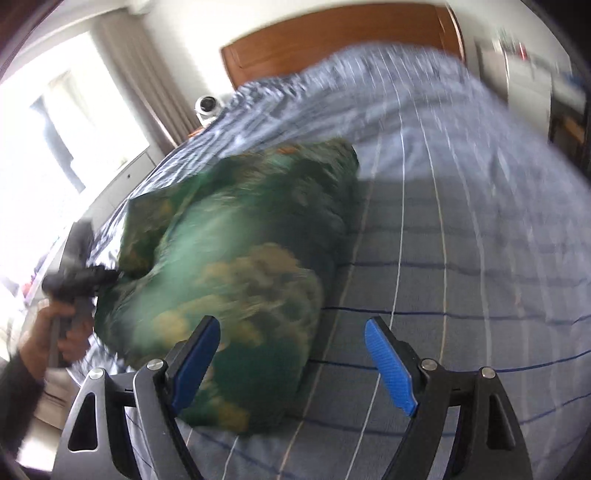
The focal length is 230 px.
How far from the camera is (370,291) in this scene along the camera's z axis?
20.8 cm

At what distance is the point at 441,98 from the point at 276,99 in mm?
826

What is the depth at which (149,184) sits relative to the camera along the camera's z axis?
0.70m

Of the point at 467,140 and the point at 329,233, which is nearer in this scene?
the point at 329,233

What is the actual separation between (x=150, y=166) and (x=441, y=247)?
241.3 centimetres

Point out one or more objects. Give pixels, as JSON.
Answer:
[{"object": "bright window", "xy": [55, 129]}]

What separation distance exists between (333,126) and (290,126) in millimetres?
160

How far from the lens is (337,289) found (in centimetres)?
22.0

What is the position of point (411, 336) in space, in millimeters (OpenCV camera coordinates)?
(99, 66, 163)

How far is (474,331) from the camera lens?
5.62 inches

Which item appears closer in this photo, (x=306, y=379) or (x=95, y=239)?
(x=306, y=379)

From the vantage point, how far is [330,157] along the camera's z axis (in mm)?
262

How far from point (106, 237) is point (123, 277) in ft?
1.98

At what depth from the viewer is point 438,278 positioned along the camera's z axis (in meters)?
0.19

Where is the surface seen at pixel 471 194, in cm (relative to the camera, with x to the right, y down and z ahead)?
(24.3, -8.4, 22.8)

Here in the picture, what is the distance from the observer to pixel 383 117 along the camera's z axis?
1.671 ft

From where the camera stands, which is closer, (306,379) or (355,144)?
(306,379)

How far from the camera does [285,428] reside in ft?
0.46
